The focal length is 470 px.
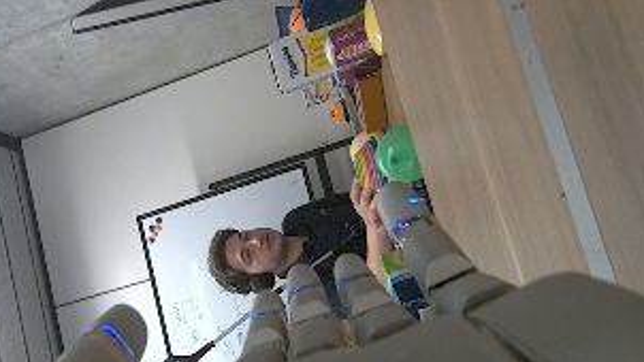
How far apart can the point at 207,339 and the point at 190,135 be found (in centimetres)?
98.4

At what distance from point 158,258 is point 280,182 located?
621 millimetres

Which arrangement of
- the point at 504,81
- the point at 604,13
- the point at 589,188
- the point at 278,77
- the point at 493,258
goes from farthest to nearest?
1. the point at 278,77
2. the point at 493,258
3. the point at 504,81
4. the point at 589,188
5. the point at 604,13

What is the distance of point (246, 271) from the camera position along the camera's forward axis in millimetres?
1609

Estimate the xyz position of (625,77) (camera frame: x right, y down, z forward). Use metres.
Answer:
(0.106, -0.033, 0.207)

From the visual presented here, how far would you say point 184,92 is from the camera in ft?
7.905

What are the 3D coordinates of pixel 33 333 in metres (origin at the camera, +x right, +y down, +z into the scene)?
(-1.368, 0.661, 1.954)

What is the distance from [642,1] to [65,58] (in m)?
2.076

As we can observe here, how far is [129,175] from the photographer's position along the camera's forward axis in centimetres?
232.1

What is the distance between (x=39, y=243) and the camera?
7.270 feet

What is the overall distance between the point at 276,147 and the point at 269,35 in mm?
498

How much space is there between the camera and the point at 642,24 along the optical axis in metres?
0.193

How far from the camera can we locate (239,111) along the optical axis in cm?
241.6

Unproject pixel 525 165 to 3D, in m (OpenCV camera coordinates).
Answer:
(0.108, -0.006, 0.300)

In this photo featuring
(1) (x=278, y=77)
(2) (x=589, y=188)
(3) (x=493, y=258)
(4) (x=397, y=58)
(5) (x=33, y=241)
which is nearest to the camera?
(2) (x=589, y=188)

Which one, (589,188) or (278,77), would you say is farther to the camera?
(278,77)

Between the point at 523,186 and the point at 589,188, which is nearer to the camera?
the point at 589,188

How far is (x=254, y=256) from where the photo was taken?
159.7 centimetres

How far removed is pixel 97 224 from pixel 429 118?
87.45 inches

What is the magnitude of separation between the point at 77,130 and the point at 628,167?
2.565m

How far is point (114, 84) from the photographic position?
2198 mm

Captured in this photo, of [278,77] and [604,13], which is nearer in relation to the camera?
[604,13]

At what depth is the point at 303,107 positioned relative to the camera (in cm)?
245.7
